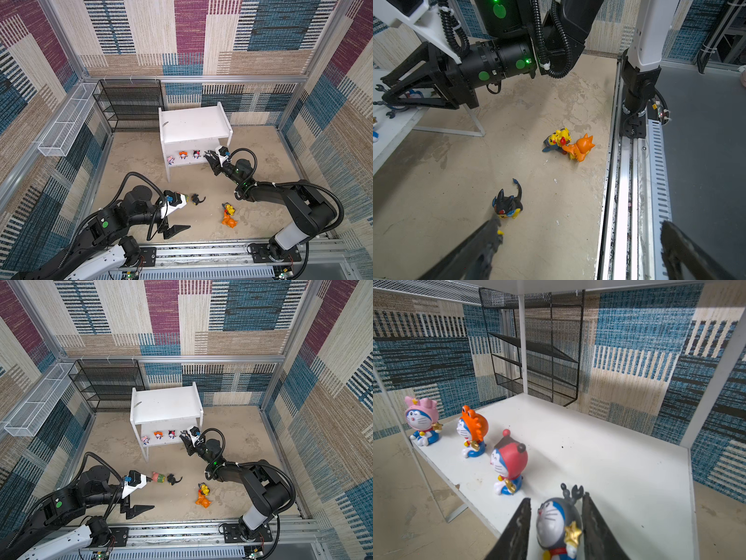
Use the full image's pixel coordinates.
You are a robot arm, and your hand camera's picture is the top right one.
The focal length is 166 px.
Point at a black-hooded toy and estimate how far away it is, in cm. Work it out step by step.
Location: (507, 206)
Opposite edges: (500, 190), (520, 211)
Span in pixels = sqrt((520 - 500)^2 + (211 - 190)^2) = 29 px
True span: about 5.4 cm
Distance = focal length * true span / span in pixels = 166 * 5.4 / 29 = 30.9 cm
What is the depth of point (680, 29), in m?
0.599
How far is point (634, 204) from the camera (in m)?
0.351
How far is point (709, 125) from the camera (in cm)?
47.8
